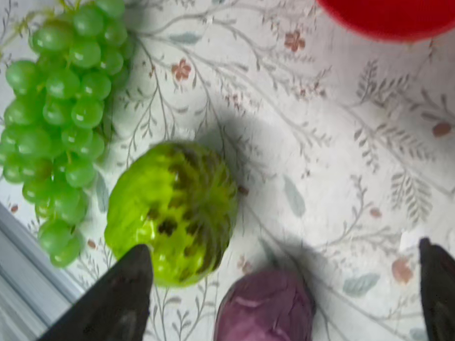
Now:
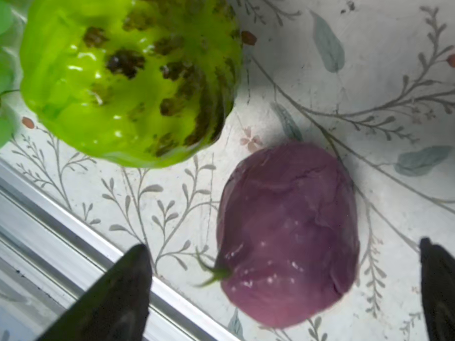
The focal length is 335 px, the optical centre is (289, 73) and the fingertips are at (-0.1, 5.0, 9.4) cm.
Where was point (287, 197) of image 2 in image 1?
[257, 311]
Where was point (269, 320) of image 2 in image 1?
out of view
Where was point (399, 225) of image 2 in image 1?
[349, 336]
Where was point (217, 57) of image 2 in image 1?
[218, 215]
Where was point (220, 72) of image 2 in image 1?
[219, 225]
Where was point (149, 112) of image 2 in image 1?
[177, 255]
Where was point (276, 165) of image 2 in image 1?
[254, 287]
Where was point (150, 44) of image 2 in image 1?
[180, 215]
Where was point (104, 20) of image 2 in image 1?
[158, 203]
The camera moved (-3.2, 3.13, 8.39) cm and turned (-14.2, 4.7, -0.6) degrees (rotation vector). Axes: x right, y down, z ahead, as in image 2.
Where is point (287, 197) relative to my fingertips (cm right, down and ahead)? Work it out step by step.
In image 1: (257, 311)
Lens distortion: small
Corrected for the turn = (257, 311) rotated by (14.2, -4.7, 0.6) degrees = (233, 204)
Parallax in x = 233 - 287 = -54 px
Pixels from centre = 233 - 289 = -56 px
Depth = (focal length · move right - pixels from centre · move ahead) / parallax = (335 · (-3.2) - (-56) · 8.39) / (-54) = (-1072 - (-469.84)) / (-54) = -602.16 / (-54) = 11.2 cm
Right of the camera ≈ -0.1 cm
Down from the camera ≈ 3.8 cm
From the fingertips = (right, down, depth) - fingertips = (-0.1, 3.8, 11.2) - (-0.1, 5.0, 9.4) = (0.0, -1.2, 1.8) cm
Would closing now pinch that exact spot? no
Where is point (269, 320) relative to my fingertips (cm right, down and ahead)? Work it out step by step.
In image 1: out of view, so can't triangulate
Estimated depth ≈ 11.1 cm
Right of the camera ≈ -0.6 cm
Down from the camera ≈ 7.7 cm
From the fingertips = (right, down, depth) - fingertips = (-0.6, 7.7, 11.1) - (-0.1, 5.0, 9.4) = (-0.5, 2.7, 1.7) cm
Would closing now pinch that exact spot? no
